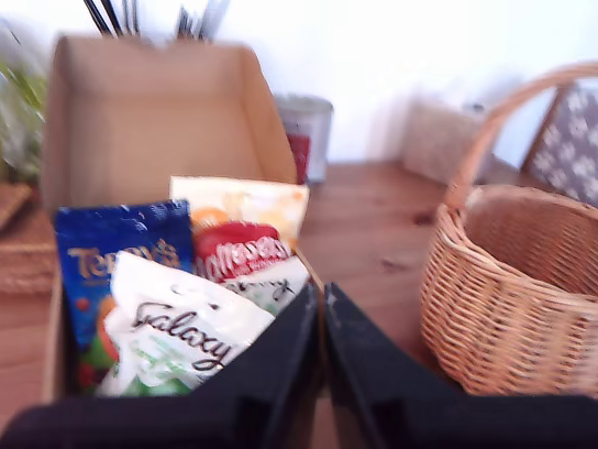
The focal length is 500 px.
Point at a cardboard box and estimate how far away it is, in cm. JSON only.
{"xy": [140, 113], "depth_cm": 53.1}
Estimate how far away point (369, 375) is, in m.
0.084
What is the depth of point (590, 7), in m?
0.901
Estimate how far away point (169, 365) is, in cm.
29.6
